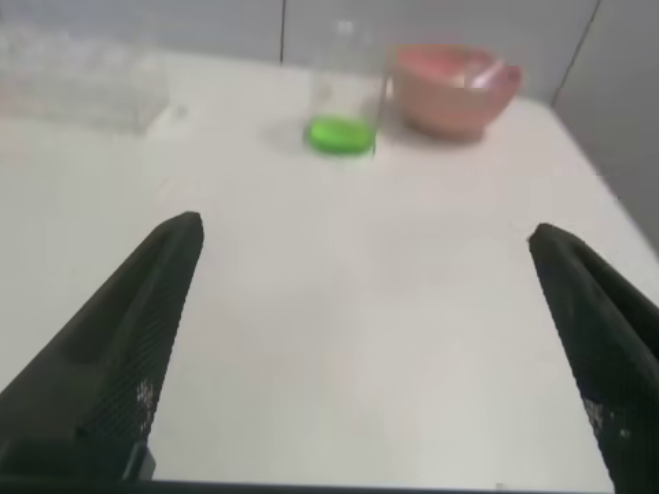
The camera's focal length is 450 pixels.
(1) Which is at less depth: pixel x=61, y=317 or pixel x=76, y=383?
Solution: pixel x=76, y=383
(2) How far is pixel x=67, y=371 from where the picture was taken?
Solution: approx. 0.07 m
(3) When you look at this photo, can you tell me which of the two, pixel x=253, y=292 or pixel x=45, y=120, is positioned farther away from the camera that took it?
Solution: pixel x=45, y=120
